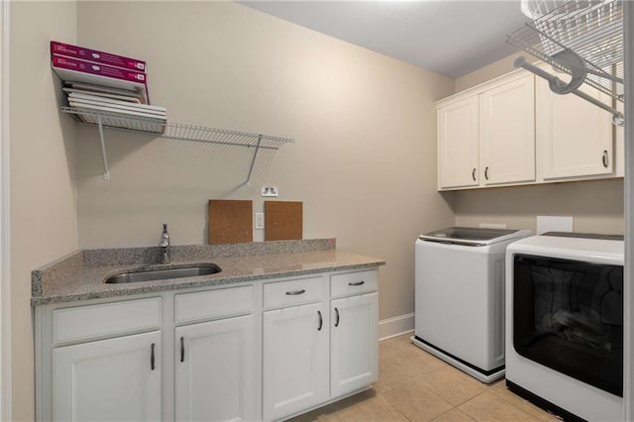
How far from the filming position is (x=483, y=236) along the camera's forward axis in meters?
2.19

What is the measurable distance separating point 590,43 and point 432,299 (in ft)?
6.34

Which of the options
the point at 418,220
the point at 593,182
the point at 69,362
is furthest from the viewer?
the point at 418,220

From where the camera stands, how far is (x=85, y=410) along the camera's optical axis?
3.86 ft

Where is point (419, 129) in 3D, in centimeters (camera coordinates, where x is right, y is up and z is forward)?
(102, 81, 286)

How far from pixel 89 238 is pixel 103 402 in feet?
2.91

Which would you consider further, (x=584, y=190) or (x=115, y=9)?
(x=584, y=190)

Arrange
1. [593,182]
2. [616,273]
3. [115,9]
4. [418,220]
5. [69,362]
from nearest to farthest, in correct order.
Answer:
[69,362] → [616,273] → [115,9] → [593,182] → [418,220]

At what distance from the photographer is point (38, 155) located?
1.16m

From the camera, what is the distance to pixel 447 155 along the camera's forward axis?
284cm

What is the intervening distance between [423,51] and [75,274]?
9.84 feet

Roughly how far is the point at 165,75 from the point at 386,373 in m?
2.53

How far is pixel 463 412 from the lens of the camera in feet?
5.59

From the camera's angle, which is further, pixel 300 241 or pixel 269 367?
pixel 300 241

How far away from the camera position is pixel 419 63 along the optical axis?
9.16 ft

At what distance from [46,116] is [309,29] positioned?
72.4 inches

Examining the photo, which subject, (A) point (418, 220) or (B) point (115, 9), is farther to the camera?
(A) point (418, 220)

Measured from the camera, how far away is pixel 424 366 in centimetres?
220

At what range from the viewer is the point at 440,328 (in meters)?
2.30

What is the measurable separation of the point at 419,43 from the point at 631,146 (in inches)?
97.4

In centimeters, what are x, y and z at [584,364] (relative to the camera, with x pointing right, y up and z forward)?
(142, -81, 152)

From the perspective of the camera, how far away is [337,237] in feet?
7.91

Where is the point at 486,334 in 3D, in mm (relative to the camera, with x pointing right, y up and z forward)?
(1165, -846, 1970)
